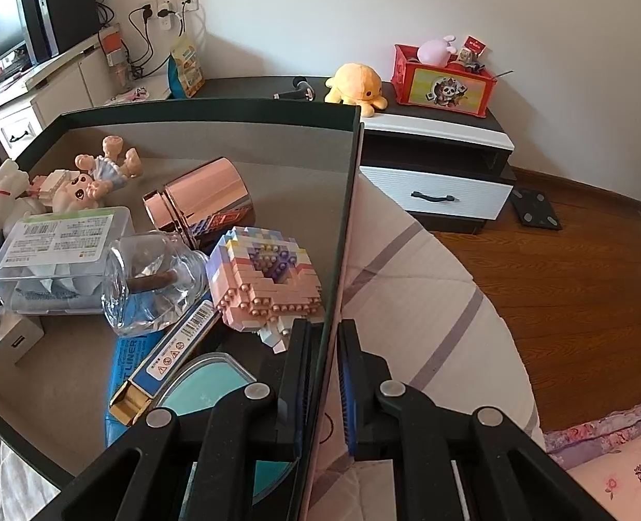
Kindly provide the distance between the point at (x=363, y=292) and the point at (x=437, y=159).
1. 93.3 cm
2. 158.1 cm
1. 93.3 cm
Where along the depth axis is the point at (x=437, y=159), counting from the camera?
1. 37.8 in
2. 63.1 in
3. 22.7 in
1. 37.8 in
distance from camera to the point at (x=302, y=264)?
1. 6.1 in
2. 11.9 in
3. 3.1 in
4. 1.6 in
1. 6.1 in
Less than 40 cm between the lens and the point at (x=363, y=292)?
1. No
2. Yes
2. Yes
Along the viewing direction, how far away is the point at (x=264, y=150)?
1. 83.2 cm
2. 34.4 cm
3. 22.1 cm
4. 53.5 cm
3. 22.1 cm
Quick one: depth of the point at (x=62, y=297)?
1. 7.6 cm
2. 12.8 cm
2. 12.8 cm
